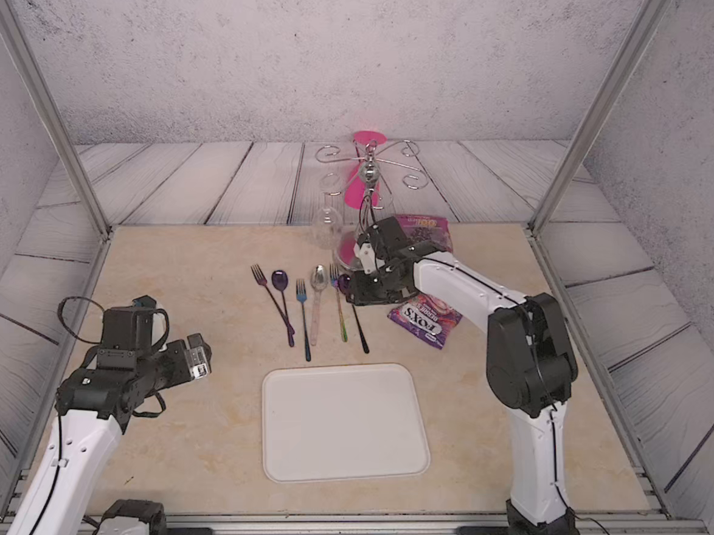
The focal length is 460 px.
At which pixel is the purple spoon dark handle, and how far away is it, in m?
(280, 278), 1.109 m
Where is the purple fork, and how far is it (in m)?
(257, 272), 1.129 m
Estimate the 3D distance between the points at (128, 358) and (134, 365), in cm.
1.3
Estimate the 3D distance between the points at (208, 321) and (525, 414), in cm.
68.5
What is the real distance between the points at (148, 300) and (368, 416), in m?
0.474
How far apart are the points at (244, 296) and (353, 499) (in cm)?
49.1
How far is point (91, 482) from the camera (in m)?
0.480
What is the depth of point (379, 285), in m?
0.863
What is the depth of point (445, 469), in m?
0.834
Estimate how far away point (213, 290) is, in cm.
111.0
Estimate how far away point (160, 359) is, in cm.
68.2
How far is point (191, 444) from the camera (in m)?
0.870
